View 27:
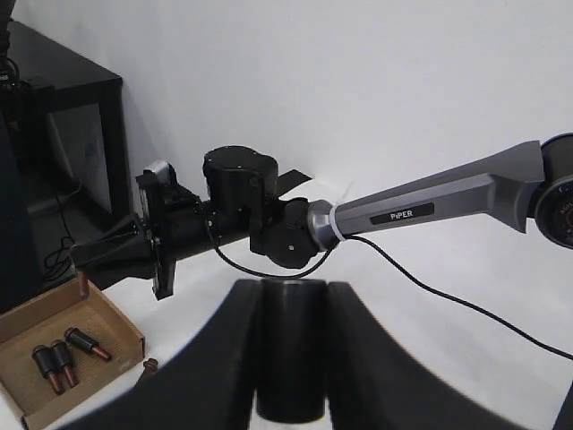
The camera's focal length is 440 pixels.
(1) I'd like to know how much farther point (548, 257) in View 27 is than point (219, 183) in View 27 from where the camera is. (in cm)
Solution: 25.7 cm
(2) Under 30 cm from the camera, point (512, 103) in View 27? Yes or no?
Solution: no
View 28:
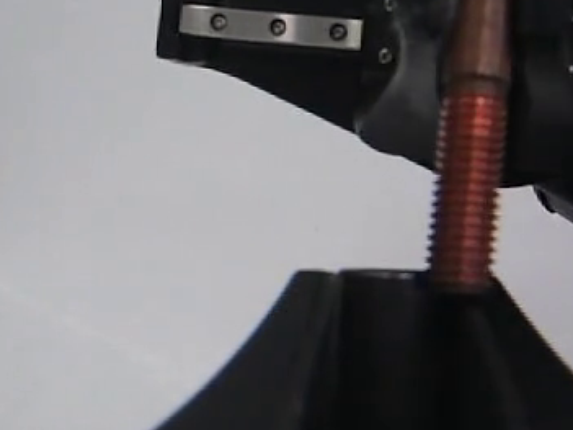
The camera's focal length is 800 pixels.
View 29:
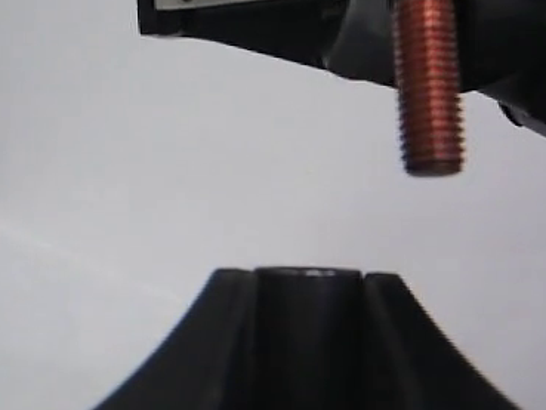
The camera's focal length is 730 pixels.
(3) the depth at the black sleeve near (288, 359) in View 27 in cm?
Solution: 10.4 cm
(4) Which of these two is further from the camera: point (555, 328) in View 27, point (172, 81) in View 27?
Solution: point (172, 81) in View 27
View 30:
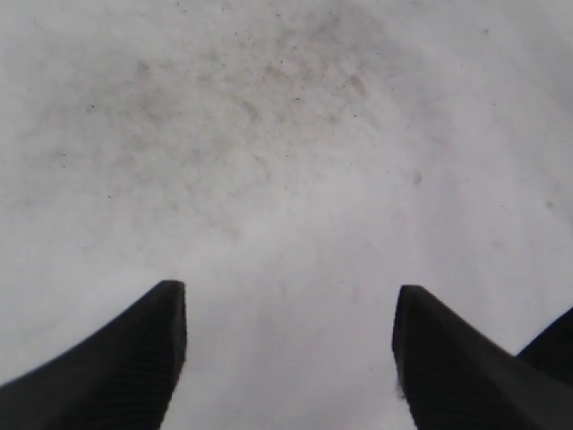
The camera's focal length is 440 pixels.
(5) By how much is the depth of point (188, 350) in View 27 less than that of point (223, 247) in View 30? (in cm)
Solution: 19.8 cm
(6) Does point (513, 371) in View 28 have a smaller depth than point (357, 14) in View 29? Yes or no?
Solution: yes
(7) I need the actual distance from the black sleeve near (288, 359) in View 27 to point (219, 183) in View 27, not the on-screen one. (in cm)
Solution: 37.7 cm
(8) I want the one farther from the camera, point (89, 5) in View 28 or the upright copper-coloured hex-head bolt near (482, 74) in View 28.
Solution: point (89, 5) in View 28
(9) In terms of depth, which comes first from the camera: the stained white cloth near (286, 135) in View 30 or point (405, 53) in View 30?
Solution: the stained white cloth near (286, 135) in View 30
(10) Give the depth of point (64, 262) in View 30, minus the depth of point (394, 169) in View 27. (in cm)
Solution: -61.5 cm
